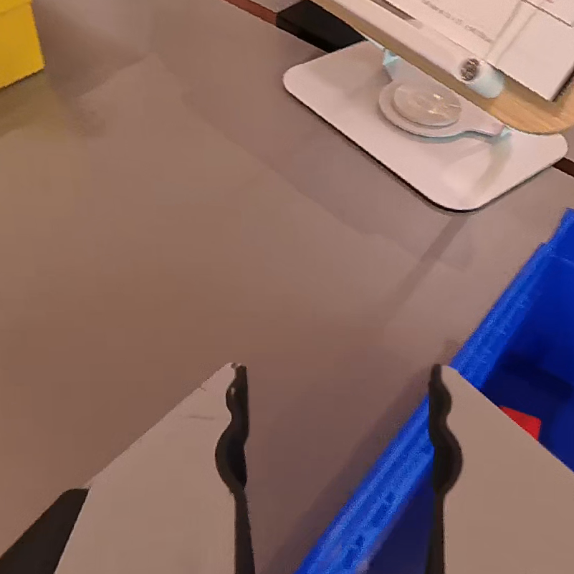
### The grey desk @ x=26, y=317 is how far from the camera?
38.1 centimetres.

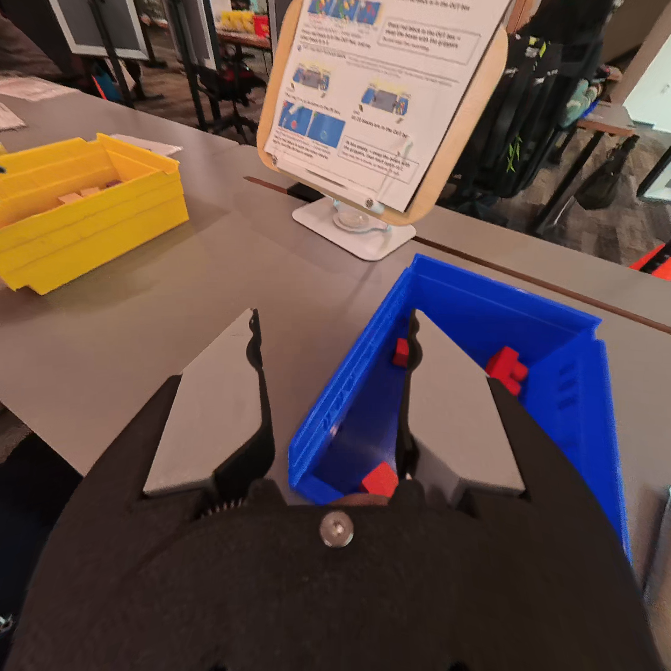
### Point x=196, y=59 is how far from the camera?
94.0 centimetres.

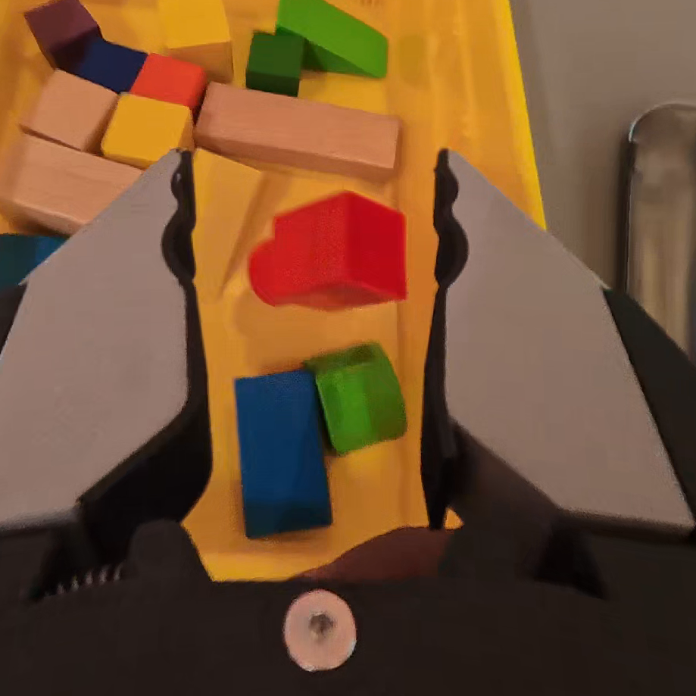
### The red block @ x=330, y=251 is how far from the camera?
19.1 centimetres.

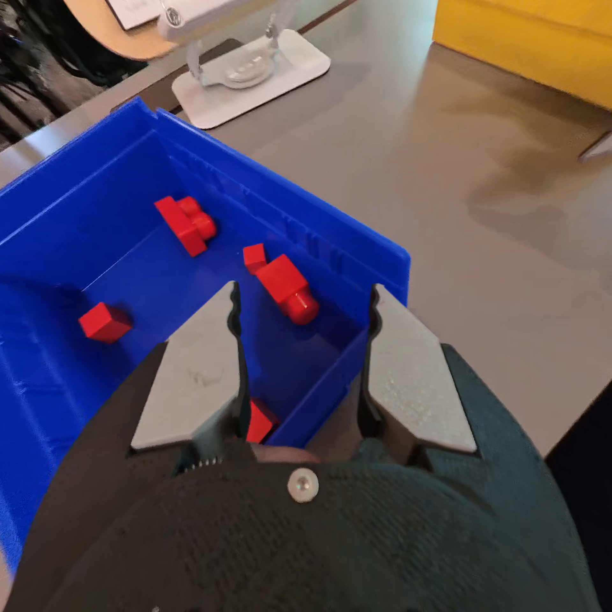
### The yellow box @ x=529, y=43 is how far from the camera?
29.0 centimetres.

